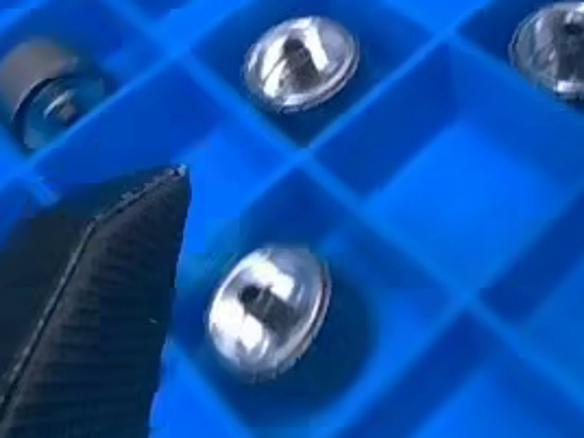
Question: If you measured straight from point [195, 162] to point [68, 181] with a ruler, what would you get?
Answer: roughly 3.5 centimetres

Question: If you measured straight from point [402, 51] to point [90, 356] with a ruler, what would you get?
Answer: roughly 17.4 centimetres

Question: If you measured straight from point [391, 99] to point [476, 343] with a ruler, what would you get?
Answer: roughly 6.8 centimetres

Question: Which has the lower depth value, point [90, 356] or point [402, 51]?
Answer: point [90, 356]

